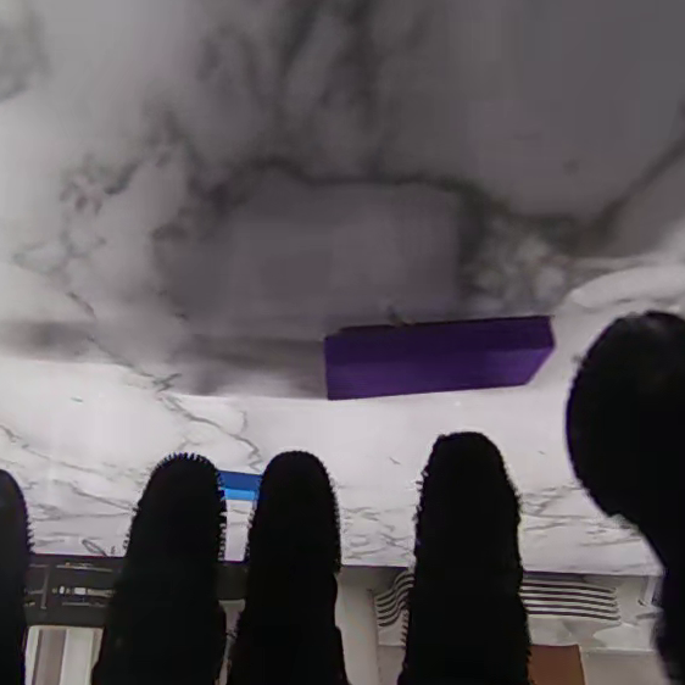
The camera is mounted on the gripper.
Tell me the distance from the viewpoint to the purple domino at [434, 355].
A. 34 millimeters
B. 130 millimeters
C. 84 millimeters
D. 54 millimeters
B
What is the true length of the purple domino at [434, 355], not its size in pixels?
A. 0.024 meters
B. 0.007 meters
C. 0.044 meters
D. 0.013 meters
C
